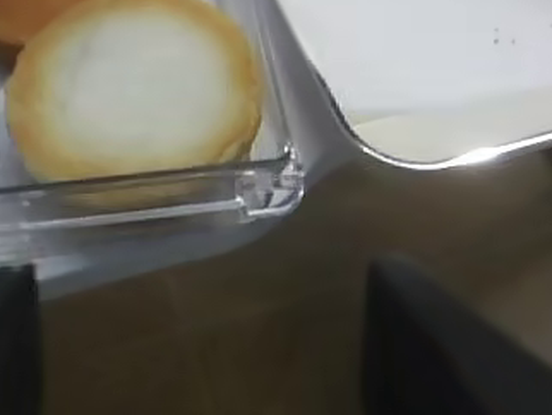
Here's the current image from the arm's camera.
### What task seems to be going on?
Handling food, perhaps picking up bread

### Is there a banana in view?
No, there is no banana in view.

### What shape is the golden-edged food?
Round and disc-like

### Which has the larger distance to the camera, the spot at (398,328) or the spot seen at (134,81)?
the spot seen at (134,81)

